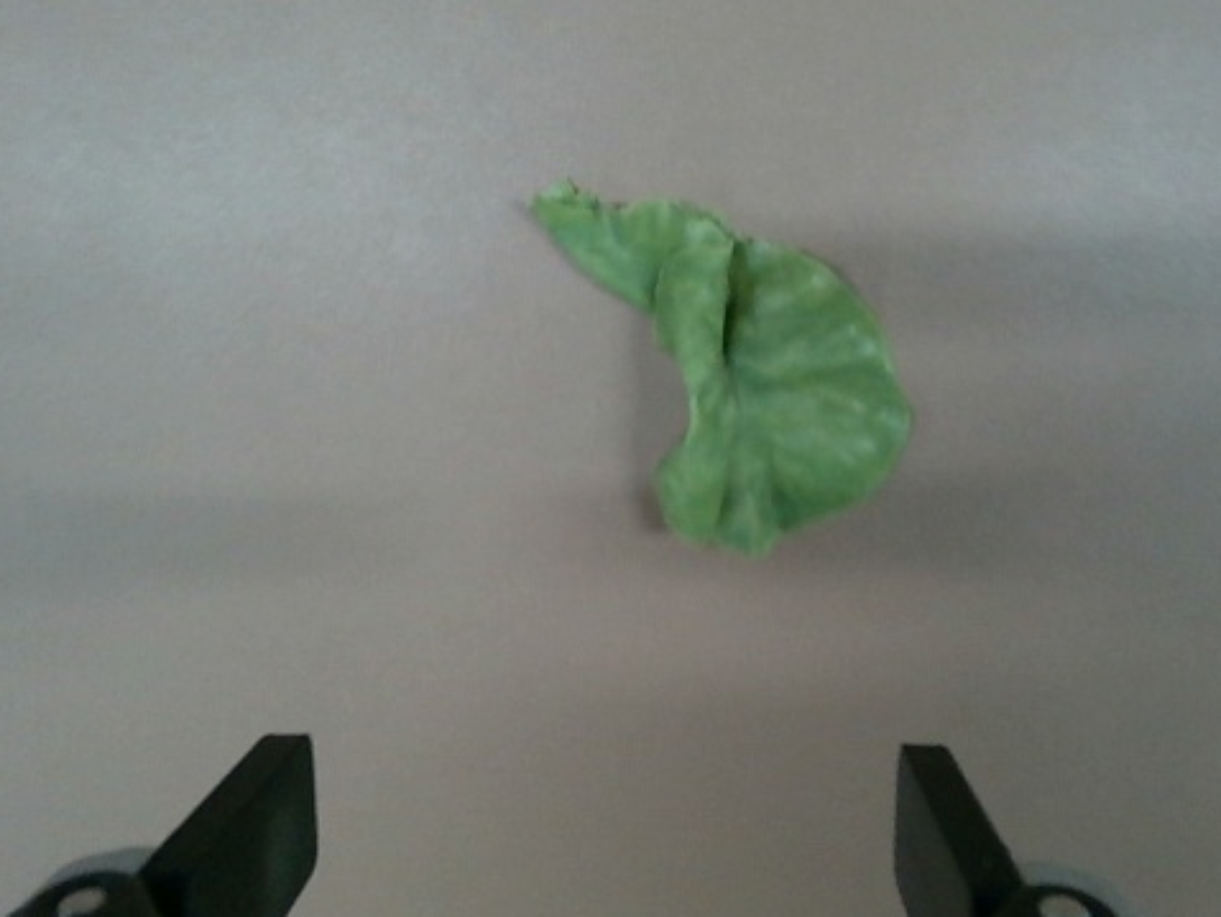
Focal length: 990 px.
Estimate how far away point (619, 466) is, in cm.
35.5
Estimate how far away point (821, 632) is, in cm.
36.9
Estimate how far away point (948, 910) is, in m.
0.120
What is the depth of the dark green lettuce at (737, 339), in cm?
34.6
